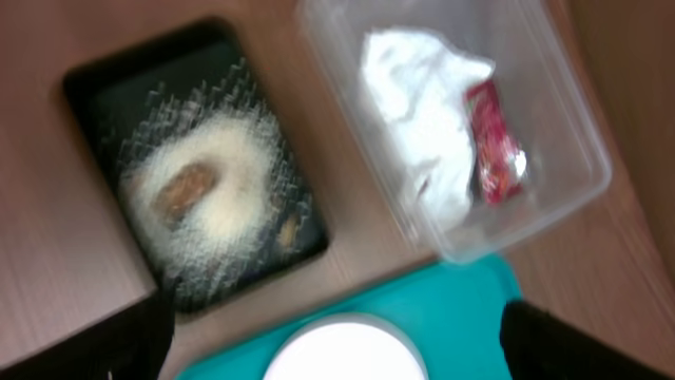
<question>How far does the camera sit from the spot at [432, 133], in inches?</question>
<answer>15.3</answer>
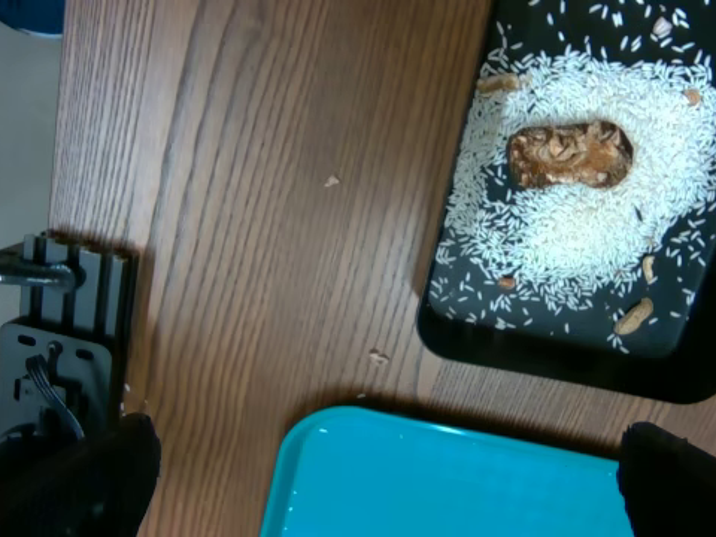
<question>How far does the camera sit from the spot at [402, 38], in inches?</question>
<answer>10.5</answer>
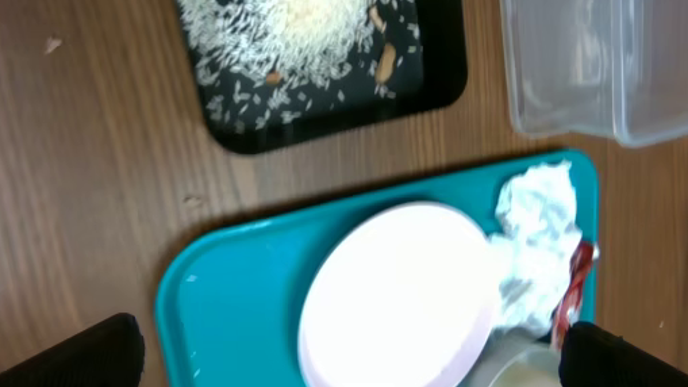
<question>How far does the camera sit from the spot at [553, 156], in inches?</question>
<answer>15.8</answer>
